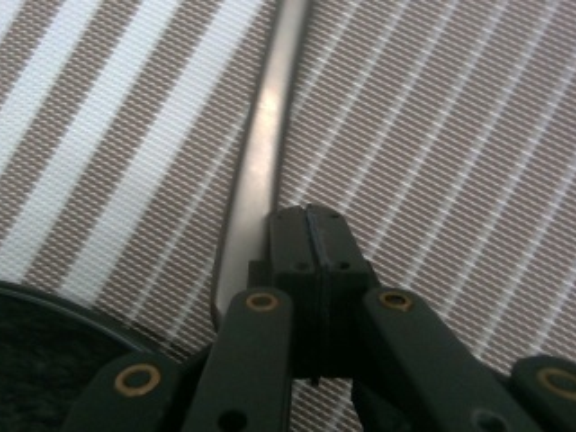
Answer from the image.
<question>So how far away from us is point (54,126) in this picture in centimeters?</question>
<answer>11.6 centimetres</answer>
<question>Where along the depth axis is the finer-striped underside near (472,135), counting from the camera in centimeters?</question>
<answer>11.4 centimetres</answer>
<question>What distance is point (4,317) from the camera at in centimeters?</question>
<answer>9.0 centimetres</answer>
